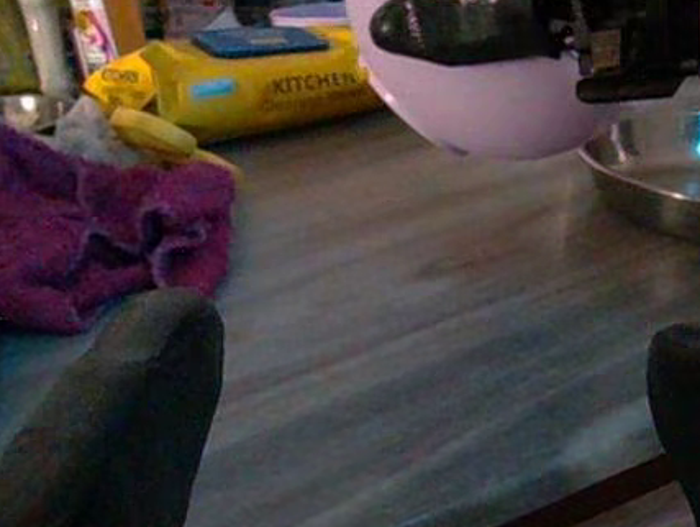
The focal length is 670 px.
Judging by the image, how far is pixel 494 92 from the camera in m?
0.22

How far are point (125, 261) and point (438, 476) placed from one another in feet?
0.53

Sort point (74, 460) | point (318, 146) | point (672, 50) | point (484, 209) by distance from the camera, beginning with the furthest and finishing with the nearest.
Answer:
point (318, 146) → point (484, 209) → point (672, 50) → point (74, 460)

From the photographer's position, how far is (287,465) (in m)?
0.18

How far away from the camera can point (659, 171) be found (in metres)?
0.33

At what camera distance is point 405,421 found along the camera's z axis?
0.621 feet

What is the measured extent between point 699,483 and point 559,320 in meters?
0.15

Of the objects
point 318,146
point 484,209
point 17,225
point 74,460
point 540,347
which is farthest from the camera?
point 318,146

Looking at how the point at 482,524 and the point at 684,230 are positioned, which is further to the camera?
the point at 684,230

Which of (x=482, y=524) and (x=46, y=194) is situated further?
(x=46, y=194)

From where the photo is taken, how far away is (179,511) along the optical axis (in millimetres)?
83

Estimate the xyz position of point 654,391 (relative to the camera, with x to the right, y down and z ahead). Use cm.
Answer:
(4.6, 1.9, 9.5)

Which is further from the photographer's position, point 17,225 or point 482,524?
point 17,225

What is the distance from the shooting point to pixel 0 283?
23.6 cm

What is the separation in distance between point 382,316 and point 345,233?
74 mm

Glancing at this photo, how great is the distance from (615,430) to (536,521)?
34 millimetres

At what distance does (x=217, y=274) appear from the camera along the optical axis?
0.27m

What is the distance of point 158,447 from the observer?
74 mm

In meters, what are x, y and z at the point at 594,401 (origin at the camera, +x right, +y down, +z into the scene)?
(0.073, 0.041, 0.189)

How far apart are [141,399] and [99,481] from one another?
1.1cm

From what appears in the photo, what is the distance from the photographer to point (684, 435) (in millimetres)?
86

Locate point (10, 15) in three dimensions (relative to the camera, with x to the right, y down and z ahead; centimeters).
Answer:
(-28.2, -20.7, 57.6)

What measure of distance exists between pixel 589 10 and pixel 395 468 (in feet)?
0.43
